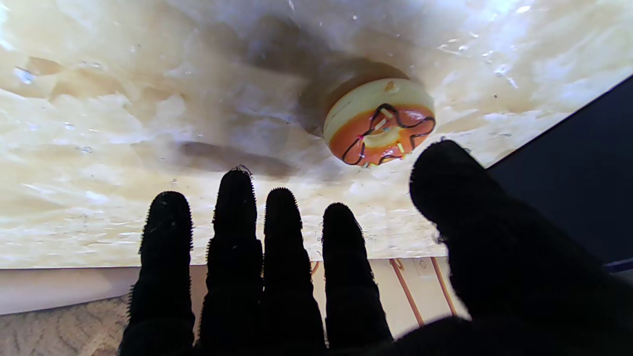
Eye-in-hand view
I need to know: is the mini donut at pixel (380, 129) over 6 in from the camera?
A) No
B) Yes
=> A
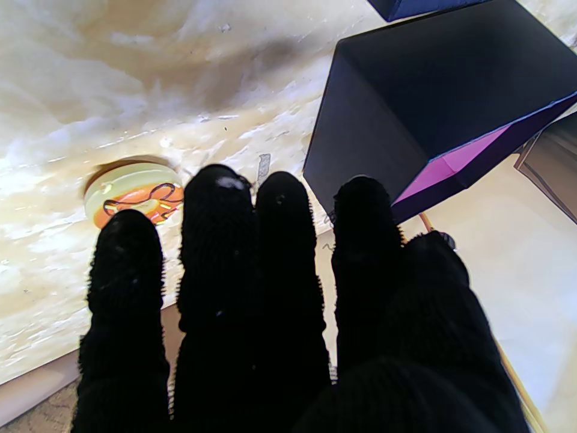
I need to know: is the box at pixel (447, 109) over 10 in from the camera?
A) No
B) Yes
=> A
